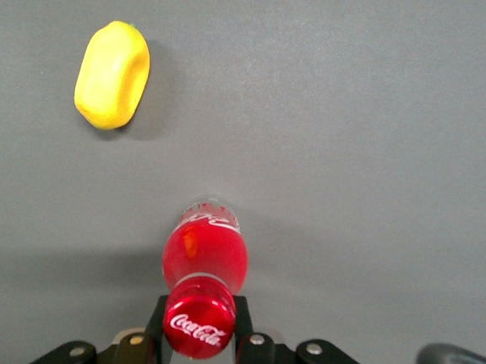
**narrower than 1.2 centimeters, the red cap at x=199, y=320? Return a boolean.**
false

